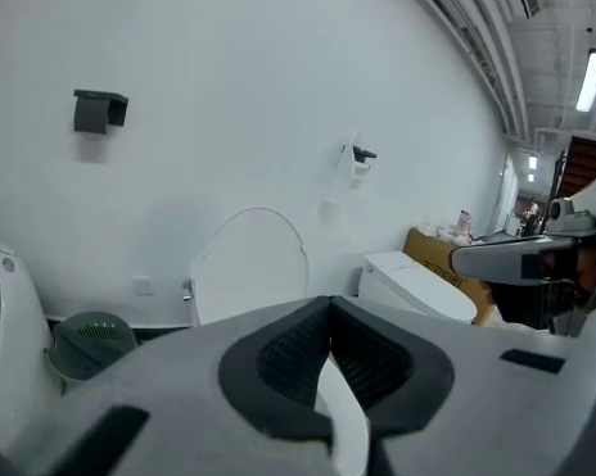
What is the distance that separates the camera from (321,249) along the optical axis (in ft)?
3.73

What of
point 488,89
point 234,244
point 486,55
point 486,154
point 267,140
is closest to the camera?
point 234,244

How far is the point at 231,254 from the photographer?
0.55 metres

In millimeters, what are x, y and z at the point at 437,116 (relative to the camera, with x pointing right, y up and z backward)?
(1129, 972, -1129)

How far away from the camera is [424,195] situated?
1425 millimetres

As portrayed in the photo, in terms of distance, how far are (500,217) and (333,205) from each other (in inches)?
217.06

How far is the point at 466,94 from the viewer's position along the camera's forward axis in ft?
3.98

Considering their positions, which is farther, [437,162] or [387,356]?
[437,162]

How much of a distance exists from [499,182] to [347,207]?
446.6cm

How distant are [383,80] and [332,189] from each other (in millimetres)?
749

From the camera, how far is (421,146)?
46.23 inches

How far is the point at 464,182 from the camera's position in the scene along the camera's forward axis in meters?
1.77

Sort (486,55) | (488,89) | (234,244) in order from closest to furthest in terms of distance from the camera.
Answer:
(234,244), (486,55), (488,89)

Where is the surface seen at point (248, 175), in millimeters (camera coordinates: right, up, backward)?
(-213, 259, -786)

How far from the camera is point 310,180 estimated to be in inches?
36.04

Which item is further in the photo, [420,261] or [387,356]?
[420,261]

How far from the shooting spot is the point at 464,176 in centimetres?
171.7

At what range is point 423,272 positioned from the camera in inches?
42.68

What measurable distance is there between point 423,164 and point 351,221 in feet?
2.68

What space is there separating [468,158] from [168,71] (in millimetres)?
2747

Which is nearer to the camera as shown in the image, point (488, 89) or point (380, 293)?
point (380, 293)

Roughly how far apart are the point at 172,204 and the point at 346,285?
1169 millimetres

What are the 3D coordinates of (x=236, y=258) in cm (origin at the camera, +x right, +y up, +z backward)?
(-17.4, -6.1, -55.8)
